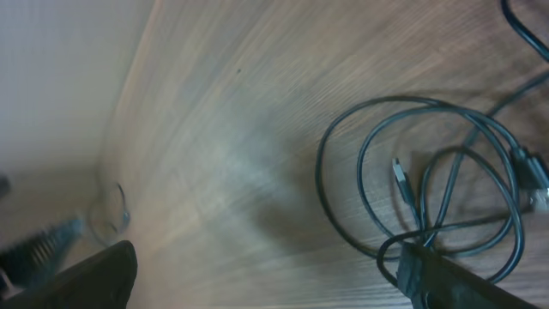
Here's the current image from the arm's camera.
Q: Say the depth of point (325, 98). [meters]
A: Somewhere near 0.237 meters.
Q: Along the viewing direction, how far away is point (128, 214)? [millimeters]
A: Roughly 697 millimeters from the viewpoint.
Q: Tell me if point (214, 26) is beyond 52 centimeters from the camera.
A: No.
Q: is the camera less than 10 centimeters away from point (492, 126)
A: No.
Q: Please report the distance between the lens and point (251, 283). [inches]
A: Maybe 13.2 inches.
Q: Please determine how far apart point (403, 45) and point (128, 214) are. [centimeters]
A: Approximately 71.7 centimeters.
